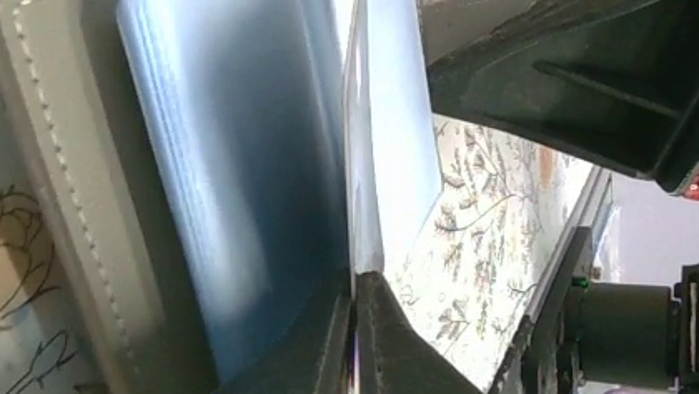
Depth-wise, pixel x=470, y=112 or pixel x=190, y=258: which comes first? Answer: pixel x=190, y=258
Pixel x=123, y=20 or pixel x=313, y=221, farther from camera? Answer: pixel x=313, y=221
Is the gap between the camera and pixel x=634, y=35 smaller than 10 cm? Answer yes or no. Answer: no
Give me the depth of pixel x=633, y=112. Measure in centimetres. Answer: 22.9 cm
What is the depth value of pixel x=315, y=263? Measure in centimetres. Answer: 14.4 cm
